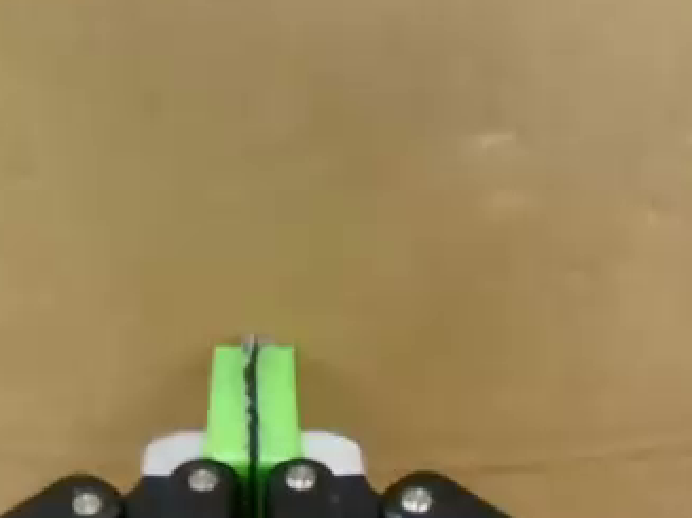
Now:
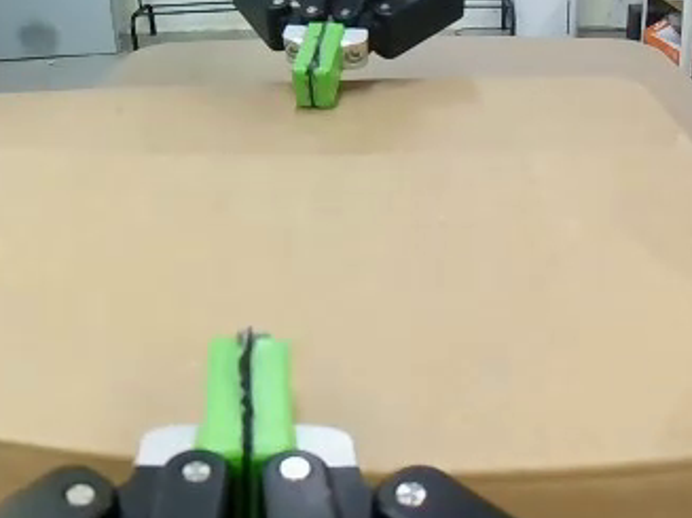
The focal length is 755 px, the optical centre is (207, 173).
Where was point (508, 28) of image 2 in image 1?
hidden
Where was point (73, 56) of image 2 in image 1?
hidden
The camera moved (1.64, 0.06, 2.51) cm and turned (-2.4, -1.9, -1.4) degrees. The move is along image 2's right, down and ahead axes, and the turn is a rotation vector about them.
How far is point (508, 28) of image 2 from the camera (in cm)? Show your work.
Match in image 1: hidden, so can't triangulate
Depth by eye ≈ 367.8 cm
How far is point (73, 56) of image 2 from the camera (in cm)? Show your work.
Match in image 1: hidden, so can't triangulate
Depth by eye ≈ 400.6 cm
